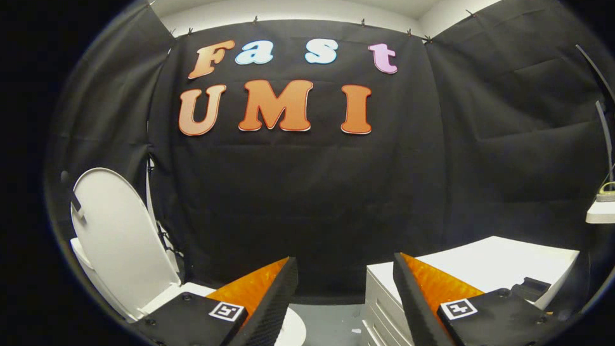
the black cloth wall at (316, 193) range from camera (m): 1.26
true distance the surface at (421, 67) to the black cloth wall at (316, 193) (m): 1.35
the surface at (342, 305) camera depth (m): 1.40
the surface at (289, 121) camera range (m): 1.22
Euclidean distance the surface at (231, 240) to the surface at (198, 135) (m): 0.87
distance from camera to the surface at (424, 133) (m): 1.20
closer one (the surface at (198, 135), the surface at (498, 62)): surface at (498, 62)
